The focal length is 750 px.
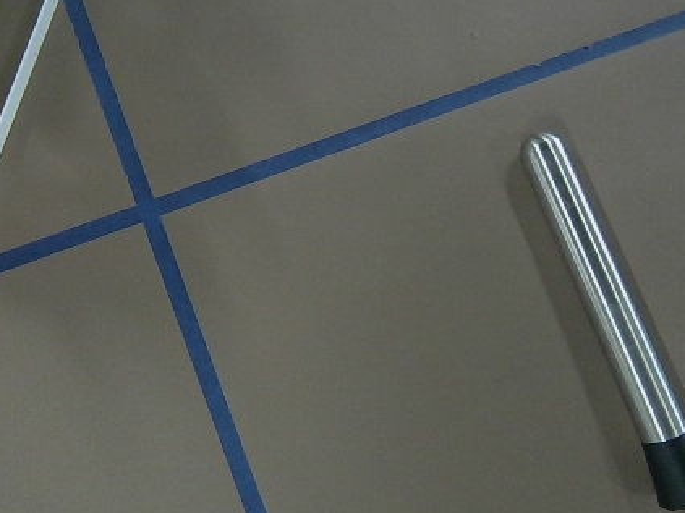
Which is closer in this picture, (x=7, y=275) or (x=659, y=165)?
(x=7, y=275)

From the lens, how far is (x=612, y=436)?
0.416m

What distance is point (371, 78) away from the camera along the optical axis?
1.386 ft

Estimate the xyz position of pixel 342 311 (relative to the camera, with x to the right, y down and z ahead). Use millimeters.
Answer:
(0, 30, 409)

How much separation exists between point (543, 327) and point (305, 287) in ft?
0.436

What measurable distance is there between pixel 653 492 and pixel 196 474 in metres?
0.245

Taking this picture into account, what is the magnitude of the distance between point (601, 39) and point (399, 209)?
15.8 centimetres

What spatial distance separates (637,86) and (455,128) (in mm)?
111

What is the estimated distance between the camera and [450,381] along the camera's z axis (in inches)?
16.19

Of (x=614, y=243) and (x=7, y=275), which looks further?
(x=614, y=243)

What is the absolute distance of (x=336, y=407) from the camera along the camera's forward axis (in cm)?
40.5

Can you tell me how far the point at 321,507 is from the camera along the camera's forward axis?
39.9 centimetres

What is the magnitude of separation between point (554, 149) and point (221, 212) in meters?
0.188

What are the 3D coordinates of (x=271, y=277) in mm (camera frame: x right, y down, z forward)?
(-38, 11, 408)

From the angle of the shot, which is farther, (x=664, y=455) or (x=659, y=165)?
(x=659, y=165)

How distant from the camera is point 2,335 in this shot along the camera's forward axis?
1.288 feet

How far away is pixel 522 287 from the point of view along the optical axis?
1.376 feet

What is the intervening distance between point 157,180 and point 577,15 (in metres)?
0.260

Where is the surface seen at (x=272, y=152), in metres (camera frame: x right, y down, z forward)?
(-0.038, -0.057, 0.414)

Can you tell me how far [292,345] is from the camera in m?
0.406

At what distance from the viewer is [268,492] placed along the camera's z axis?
39.8cm
